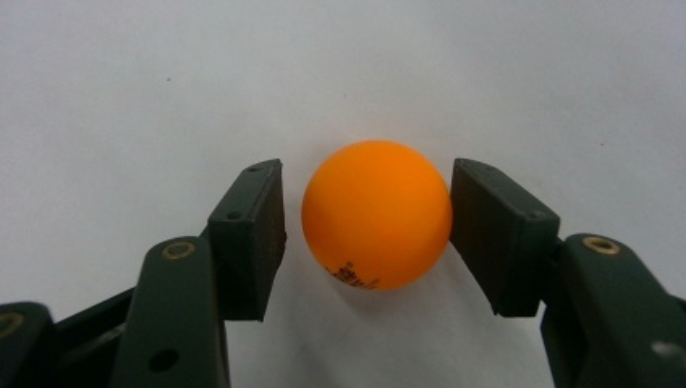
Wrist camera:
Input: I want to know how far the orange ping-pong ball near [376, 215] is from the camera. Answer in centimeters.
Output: 7.8
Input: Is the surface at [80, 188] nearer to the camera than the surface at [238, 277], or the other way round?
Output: surface at [238, 277]
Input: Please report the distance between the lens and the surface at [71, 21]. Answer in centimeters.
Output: 12.3
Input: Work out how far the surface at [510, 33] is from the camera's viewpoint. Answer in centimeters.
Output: 11.8
